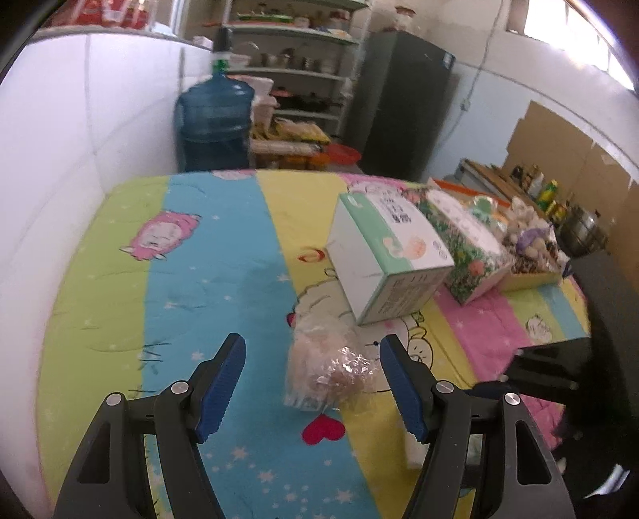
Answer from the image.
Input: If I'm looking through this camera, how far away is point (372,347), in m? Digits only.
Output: 0.180
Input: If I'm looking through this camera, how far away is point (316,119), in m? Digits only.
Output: 1.797
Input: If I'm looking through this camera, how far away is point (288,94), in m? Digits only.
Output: 1.544
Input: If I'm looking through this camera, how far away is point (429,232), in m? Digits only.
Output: 0.180
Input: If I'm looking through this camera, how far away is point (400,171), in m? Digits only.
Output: 2.025
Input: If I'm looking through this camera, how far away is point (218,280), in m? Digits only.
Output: 0.197
